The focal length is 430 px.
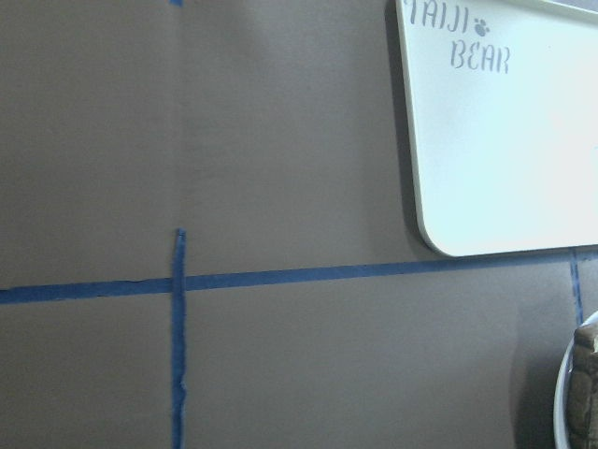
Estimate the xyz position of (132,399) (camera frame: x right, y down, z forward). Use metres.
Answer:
(-0.099, 0.103, 0.258)

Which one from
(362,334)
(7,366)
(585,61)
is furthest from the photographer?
(585,61)

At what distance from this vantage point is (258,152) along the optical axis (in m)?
0.320

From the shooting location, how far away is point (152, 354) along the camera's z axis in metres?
0.267

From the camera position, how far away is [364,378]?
331mm

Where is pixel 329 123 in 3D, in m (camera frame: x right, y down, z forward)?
(0.024, -0.084, 0.352)

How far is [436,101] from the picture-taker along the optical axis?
41.0 centimetres

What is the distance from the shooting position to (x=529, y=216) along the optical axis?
0.438m

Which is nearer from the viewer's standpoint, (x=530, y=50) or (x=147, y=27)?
(x=147, y=27)

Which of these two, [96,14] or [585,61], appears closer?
[96,14]

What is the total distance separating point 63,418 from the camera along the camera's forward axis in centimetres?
24.1

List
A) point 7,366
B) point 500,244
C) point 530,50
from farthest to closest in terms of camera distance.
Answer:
point 530,50 → point 500,244 → point 7,366

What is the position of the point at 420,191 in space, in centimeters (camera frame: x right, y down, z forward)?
(10.6, -3.1, 38.2)

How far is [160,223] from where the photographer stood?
0.923 feet

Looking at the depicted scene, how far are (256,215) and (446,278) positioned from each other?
183 mm

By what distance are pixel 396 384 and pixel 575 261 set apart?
26.6 centimetres

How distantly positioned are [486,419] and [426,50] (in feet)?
1.114

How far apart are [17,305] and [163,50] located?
0.611ft

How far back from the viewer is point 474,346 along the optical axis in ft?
1.264

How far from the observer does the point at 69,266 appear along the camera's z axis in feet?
0.835

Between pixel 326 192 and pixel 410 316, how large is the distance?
12.5cm

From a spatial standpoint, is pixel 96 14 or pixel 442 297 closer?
pixel 96 14

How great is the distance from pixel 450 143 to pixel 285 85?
170 mm
